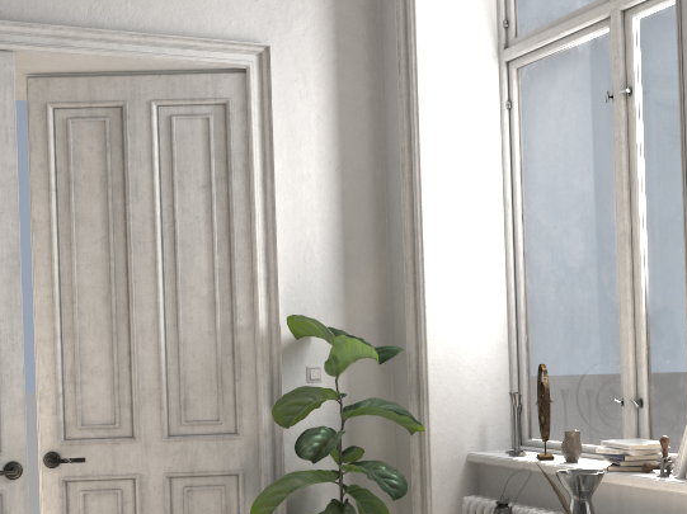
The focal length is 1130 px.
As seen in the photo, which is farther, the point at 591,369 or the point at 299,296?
the point at 299,296

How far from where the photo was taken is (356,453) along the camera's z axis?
209 inches

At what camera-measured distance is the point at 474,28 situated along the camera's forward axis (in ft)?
18.3

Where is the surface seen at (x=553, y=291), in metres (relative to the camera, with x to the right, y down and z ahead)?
(0.98, 0.16, 5.26)

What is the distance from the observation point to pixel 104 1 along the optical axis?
5.19 m

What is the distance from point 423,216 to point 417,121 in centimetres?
45

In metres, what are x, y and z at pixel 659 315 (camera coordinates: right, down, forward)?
(1.29, 0.24, 4.59)

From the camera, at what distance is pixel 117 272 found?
5389mm

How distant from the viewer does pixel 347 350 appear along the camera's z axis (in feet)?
16.5

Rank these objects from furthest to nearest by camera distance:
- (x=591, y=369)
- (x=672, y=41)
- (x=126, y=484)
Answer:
(x=126, y=484), (x=591, y=369), (x=672, y=41)

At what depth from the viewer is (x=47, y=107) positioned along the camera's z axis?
17.8ft

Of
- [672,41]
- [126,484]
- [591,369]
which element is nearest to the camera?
[672,41]

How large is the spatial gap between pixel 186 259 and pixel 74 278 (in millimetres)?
535

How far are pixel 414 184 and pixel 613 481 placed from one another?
5.84 feet

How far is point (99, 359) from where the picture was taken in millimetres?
5357

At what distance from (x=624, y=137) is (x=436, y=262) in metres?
1.10

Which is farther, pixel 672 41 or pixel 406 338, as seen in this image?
pixel 406 338

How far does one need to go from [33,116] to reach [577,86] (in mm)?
2536

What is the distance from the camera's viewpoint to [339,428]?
18.0 feet

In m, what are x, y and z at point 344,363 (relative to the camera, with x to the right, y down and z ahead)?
(0.01, 0.48, 5.06)

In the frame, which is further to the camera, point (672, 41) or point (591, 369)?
point (591, 369)

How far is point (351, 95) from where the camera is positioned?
5674 millimetres

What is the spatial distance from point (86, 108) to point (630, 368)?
280 cm
